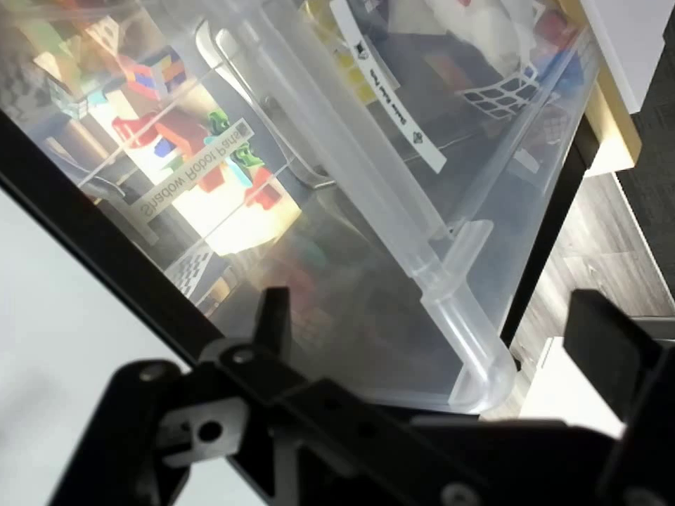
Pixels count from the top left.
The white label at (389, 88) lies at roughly 249 millimetres from the camera.
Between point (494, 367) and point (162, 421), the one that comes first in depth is point (162, 421).
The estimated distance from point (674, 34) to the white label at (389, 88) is 1281 millimetres.
